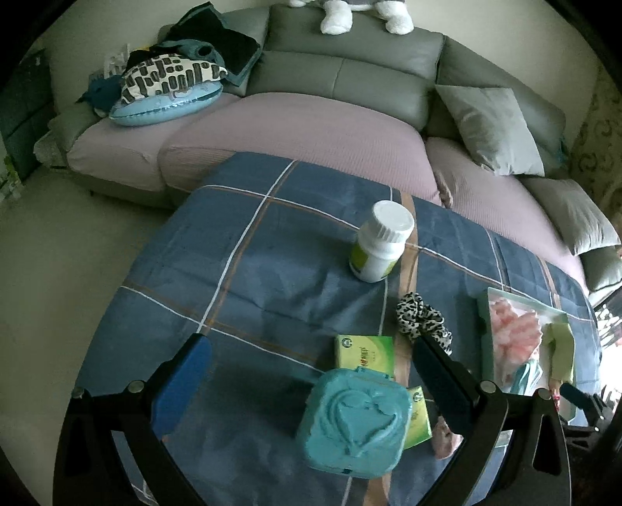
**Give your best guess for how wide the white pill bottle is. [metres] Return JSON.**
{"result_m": 0.060}

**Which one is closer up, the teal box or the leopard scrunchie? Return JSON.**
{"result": "teal box"}

